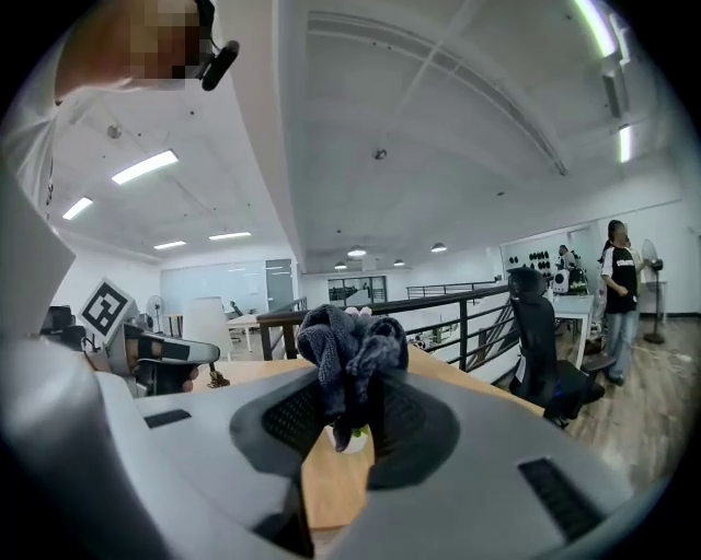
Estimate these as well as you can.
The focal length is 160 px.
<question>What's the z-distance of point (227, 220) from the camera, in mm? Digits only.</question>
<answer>4298</answer>
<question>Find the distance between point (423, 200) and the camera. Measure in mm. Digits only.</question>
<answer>4227</answer>
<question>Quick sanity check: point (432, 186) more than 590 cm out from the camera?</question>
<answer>nope</answer>
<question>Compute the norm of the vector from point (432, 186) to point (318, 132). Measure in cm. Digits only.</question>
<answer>295.9</answer>
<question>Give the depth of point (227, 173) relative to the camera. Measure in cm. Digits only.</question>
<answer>258.8</answer>
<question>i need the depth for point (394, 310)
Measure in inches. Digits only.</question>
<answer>43.7</answer>
